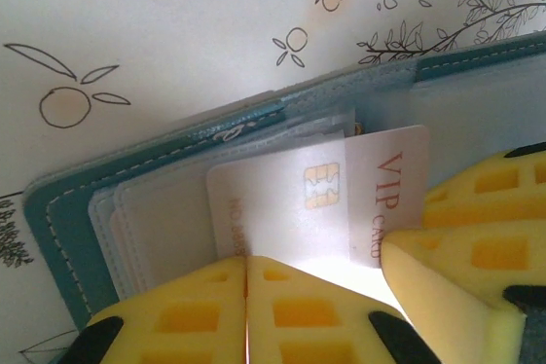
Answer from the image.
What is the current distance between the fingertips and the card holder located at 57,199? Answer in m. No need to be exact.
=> Roughly 0.05 meters
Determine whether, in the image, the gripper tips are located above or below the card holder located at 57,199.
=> Below
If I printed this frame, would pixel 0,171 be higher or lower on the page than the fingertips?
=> Higher
